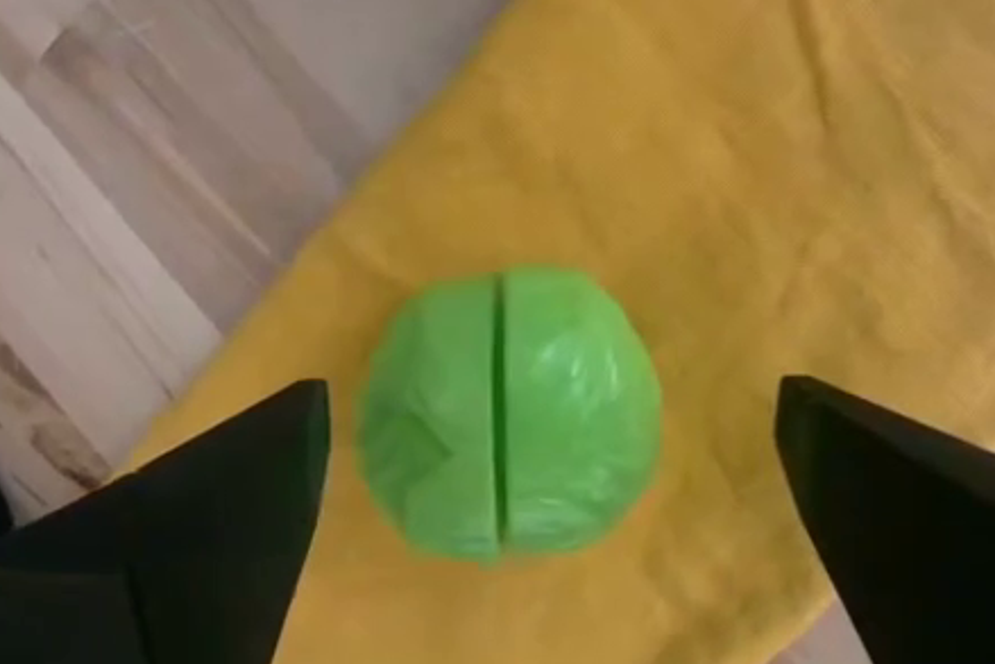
Estimate the left/right move needed to align the gripper with the yellow cloth at pixel (x=842, y=168). Measure in inches. No need to be exact. Answer in JSON. Count right as positive.
=> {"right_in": 2}
How far away from the viewer does the yellow cloth at pixel (x=842, y=168) sit, in inches? No need to be exact. Answer in JSON.
=> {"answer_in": 5}
